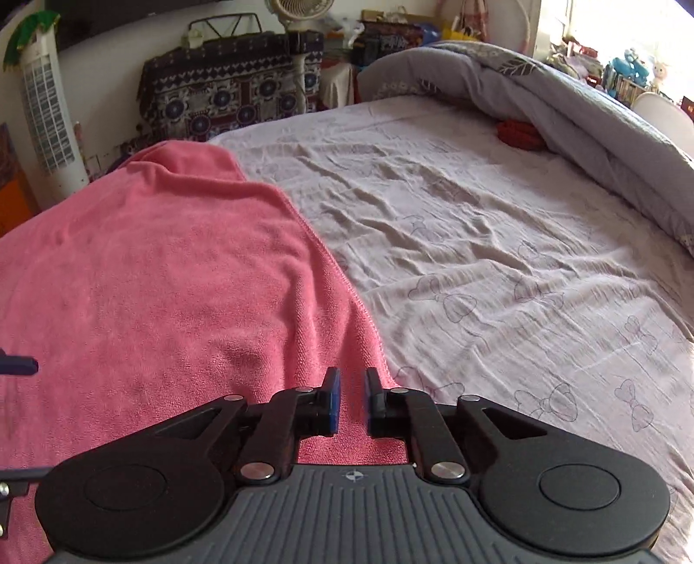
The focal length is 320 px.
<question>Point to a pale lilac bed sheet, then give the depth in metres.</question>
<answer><499, 243>, 0.319 metres</answer>
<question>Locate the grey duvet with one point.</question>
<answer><577, 113></answer>
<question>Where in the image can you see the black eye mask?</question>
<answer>I don't see any black eye mask in this image.</answer>
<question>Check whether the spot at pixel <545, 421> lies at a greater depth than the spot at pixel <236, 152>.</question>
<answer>nope</answer>
